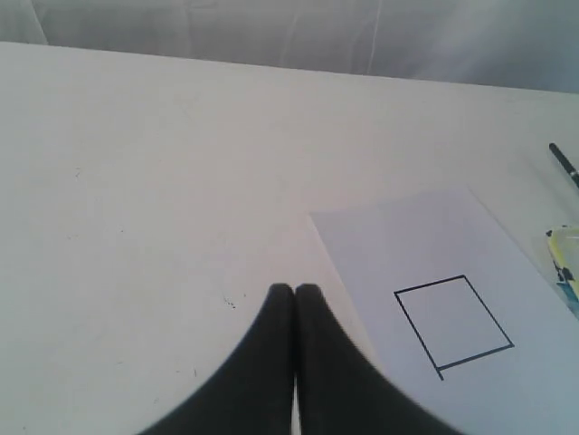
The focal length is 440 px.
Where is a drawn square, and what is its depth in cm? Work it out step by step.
Pixel: (452, 321)
Endpoints: (433, 283), (475, 359)
Size in pixels = sqrt((475 - 433)**2 + (359 - 283)**2) = 87 px
True size ~ 7.9 cm
Depth = focal length * true size / size in pixels = 440 * 7.9 / 87 = 40.0 cm
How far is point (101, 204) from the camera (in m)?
0.497
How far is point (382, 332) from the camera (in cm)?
41.0
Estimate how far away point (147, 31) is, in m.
0.779
